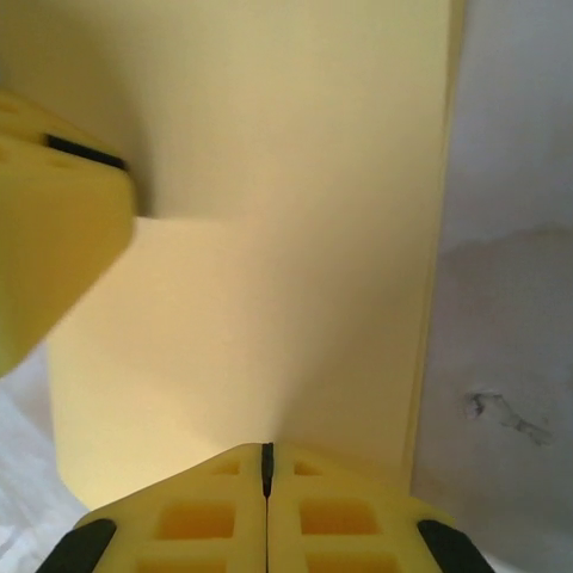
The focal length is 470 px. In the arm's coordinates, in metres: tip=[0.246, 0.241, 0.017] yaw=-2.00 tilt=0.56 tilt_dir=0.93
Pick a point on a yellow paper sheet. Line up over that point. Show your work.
Yellow paper sheet: at (278, 128)
Spot straight below the gripper: (290, 445)
Gap right in the picture ≈ -0.004 m
Gap up in the picture ≈ 0.063 m
Picture right, in the arm's axes = (cos(yaw), sin(yaw)) = (cos(-2.00), sin(-2.00)) = (-0.416, -0.909)
Picture up, in the arm's axes = (-sin(yaw), cos(yaw)) = (0.909, -0.416)
Move = gap right × picture right + gap up × picture up = -0.004 × (-0.416, -0.909) + 0.063 × (0.909, -0.416) = (0.059, -0.023) m
Goal = tip + move = (0.246, 0.241) + (0.059, -0.023) = (0.305, 0.218) m
Length of the move = √(0.059² + (-0.023)²) = 0.063 m
Lined up before moving (within 0.02 m)? 0.063 ≥ 0.02, so no
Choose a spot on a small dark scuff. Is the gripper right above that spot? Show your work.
Small dark scuff: at (479, 402)
Spot straight below the gripper: (290, 445)
Gap right in the picture ≈ 0.034 m
Gap up in the picture ≈ 0.021 m
Picture right, in the arm's axes = (cos(yaw), sin(yaw)) = (cos(-2.00), sin(-2.00)) = (-0.416, -0.909)
Picture up, in the arm's axes = (-sin(yaw), cos(yaw)) = (0.909, -0.416)
Move = gap right × picture right + gap up × picture up = 0.034 × (-0.416, -0.909) + 0.021 × (0.909, -0.416) = (0.005, -0.040) m
Goal = tip + move = (0.246, 0.241) + (0.005, -0.040) = (0.251, 0.201) m
Length of the move = √(0.005² + (-0.040)²) = 0.040 m
Lined up (within 0.02 m)? 0.040 ≥ 0.02, so no
